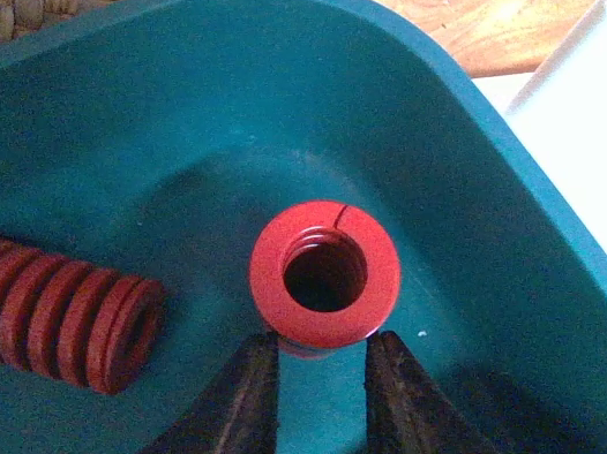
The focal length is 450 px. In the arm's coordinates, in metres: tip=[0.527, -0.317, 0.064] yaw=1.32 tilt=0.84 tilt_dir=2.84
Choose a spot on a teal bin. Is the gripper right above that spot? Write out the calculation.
Teal bin: pixel (139, 135)
Where the gripper would land: (320, 351)
Offset right in the picture ≈ -0.047 m
Offset up in the picture ≈ 0.054 m
Picture right, in the arm's axes = (cos(yaw), sin(yaw)) = (cos(1.32), sin(1.32)) = (0.248, 0.969)
Picture up, in the arm's axes = (-sin(yaw), cos(yaw)) = (-0.969, 0.248)
Move = offset right · picture right + offset up · picture up = -0.047 · (0.248, 0.969) + 0.054 · (-0.969, 0.248) = (-0.064, -0.032) m
New position = tip + move = (0.527, -0.317) + (-0.064, -0.032) = (0.463, -0.349) m
Distance to move = √((-0.064)² + (-0.032)²) = 0.072 m
Lined up (within 0.02 m)? 0.072 ≥ 0.02, so no
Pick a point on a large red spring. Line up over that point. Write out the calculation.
Large red spring: pixel (51, 315)
Where the gripper would land: (320, 351)
Offset right in the picture ≈ -0.062 m
Offset up in the picture ≈ 0.009 m
Picture right, in the arm's axes = (cos(yaw), sin(yaw)) = (cos(1.32), sin(1.32)) = (0.248, 0.969)
Picture up, in the arm's axes = (-sin(yaw), cos(yaw)) = (-0.969, 0.248)
Move = offset right · picture right + offset up · picture up = -0.062 · (0.248, 0.969) + 0.009 · (-0.969, 0.248) = (-0.024, -0.058) m
New position = tip + move = (0.527, -0.317) + (-0.024, -0.058) = (0.503, -0.375) m
Distance to move = √((-0.024)² + (-0.058)²) = 0.063 m
Lined up before the move (within 0.02 m)? 0.063 ≥ 0.02, so no
